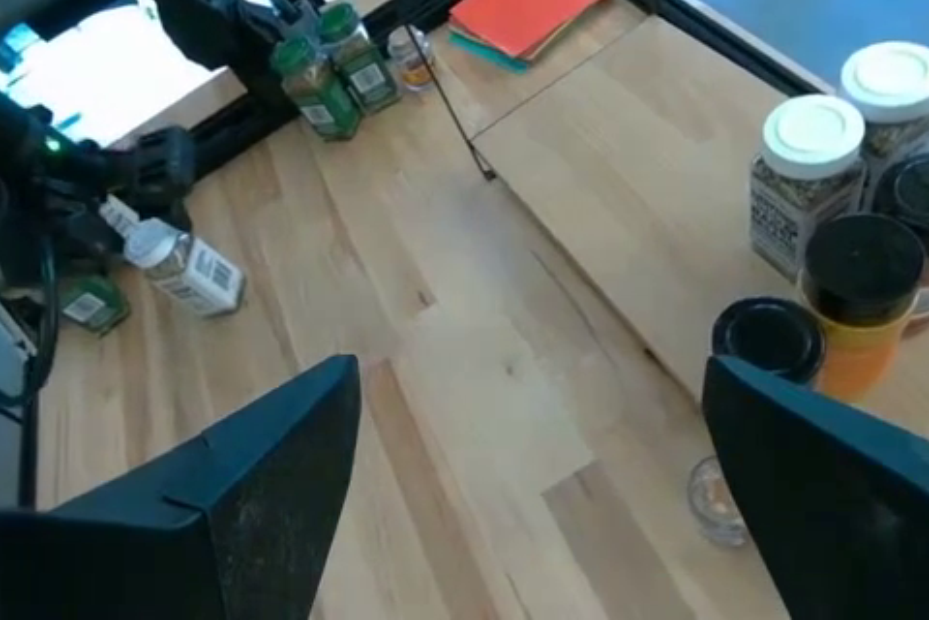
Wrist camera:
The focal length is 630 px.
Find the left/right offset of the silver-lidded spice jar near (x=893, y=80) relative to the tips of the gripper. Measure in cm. 19 centimeters right.
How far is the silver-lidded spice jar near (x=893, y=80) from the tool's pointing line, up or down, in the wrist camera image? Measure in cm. 4 centimeters up.
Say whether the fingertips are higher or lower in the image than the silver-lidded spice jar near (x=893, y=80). Lower.
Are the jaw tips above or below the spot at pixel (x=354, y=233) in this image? Below.
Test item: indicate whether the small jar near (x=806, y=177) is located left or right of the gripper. Right.
